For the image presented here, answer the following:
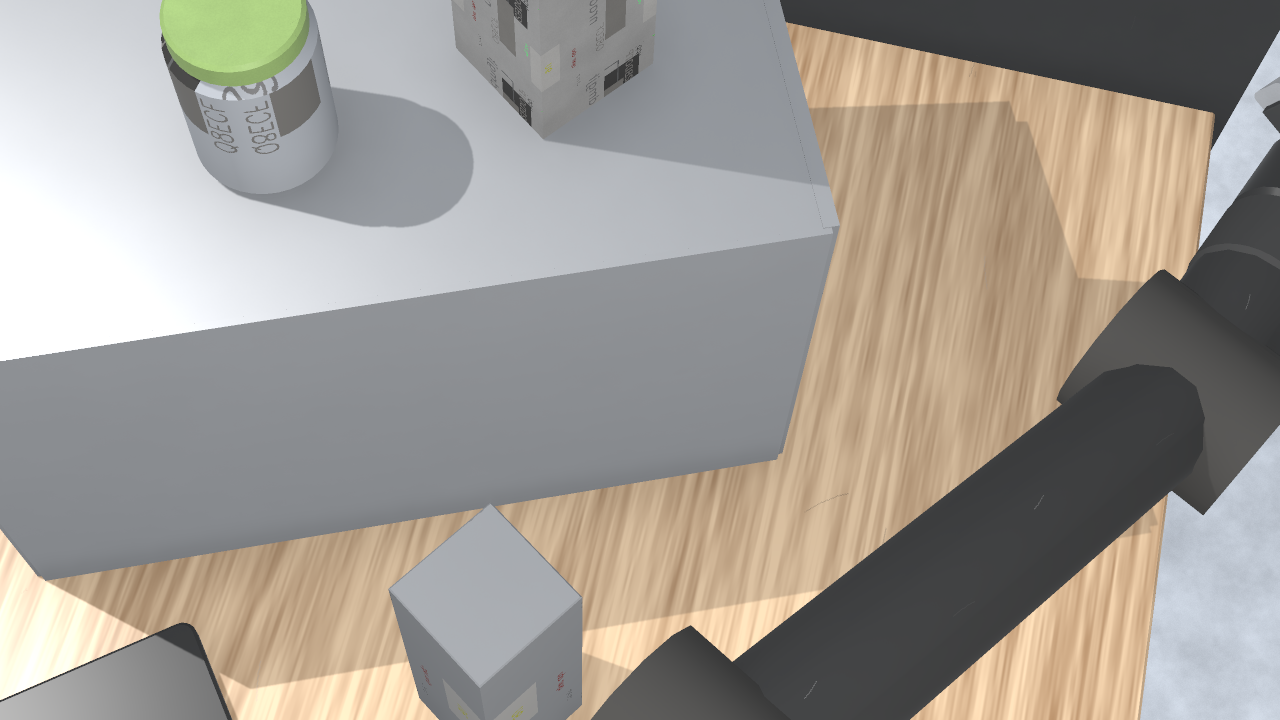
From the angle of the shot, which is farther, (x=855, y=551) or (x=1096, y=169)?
(x=1096, y=169)

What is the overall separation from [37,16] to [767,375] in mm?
435

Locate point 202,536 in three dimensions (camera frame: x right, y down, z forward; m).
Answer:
(-0.260, 0.105, 1.126)

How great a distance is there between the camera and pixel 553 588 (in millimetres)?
937

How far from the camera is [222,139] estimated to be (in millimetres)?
879

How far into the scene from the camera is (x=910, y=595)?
0.752 metres

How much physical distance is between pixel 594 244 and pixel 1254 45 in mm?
550

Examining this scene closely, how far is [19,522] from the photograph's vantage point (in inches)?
41.61

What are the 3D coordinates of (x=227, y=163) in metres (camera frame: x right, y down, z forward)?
(-0.196, -0.093, 0.899)

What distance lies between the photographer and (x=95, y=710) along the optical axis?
3.600 feet

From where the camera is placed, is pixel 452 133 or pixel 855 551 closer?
pixel 452 133

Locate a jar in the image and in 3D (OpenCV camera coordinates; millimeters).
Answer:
[252,89], at (-173, -121, 846)

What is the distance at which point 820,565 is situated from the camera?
3.809 feet

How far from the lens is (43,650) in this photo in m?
1.124

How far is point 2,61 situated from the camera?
956mm

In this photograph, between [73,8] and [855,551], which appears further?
[855,551]

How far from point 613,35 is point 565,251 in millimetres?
107

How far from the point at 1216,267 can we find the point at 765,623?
0.369 metres
